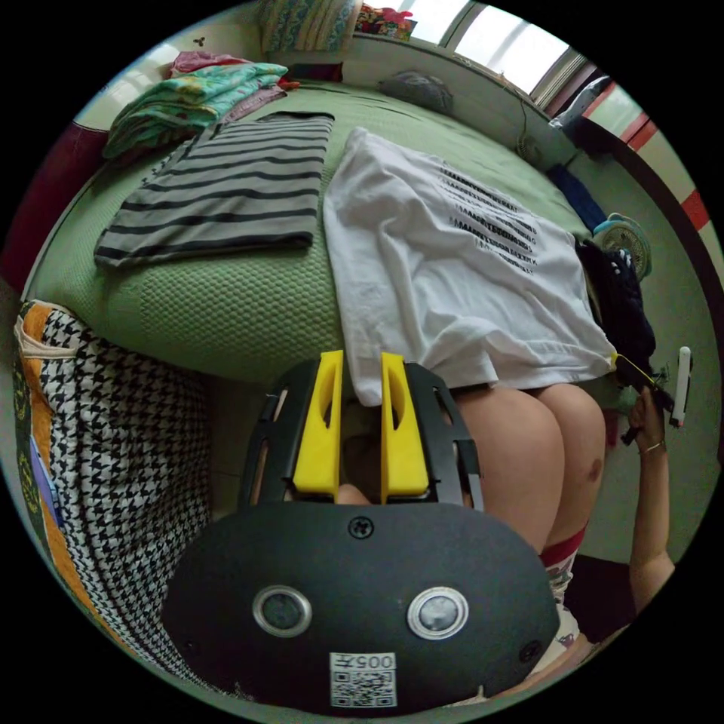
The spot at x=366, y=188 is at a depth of 22 cm.
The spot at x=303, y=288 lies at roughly 20 cm from the camera.
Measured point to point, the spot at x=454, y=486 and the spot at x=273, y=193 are 32 cm apart.
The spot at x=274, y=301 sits 20 cm from the camera.
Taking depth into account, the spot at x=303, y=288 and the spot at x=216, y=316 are 10 cm apart.
